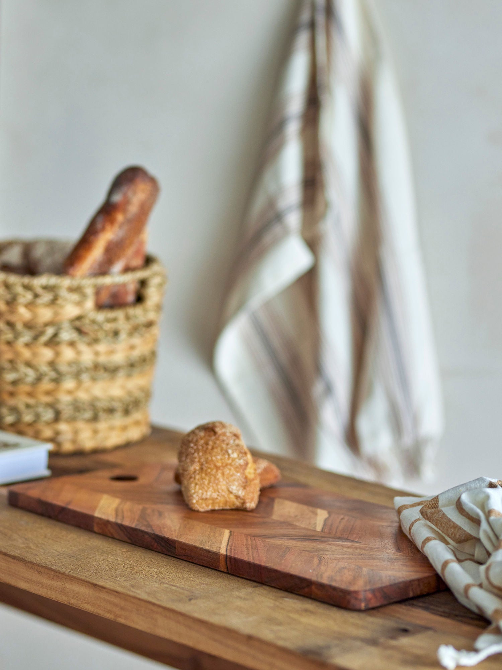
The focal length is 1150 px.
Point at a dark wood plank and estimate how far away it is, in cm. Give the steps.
Position in the image: (246, 539)
Opposite edges: (15, 485), (440, 579)
Size in pixels = √((440 - 15)² + (579 - 485)²) = 435 px
Physical size ≈ 42.0 cm
Distance from the camera = focal length × physical size / size in pixels = 1150 × 42.0 / 435 = 111.0 cm
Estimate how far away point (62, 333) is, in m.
1.40
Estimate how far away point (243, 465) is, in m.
1.17
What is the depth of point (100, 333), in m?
1.42
